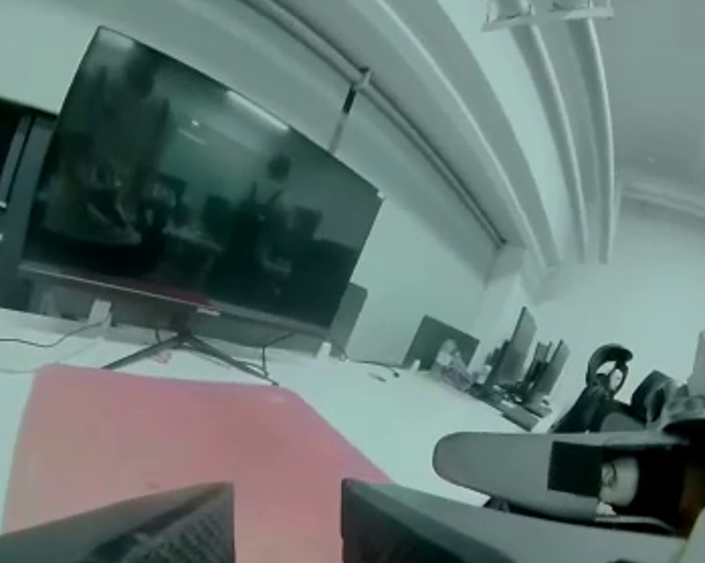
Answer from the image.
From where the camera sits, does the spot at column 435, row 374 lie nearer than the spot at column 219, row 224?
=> No
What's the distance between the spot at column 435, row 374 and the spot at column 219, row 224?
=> 121.0 centimeters
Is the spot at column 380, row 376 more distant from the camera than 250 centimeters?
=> No
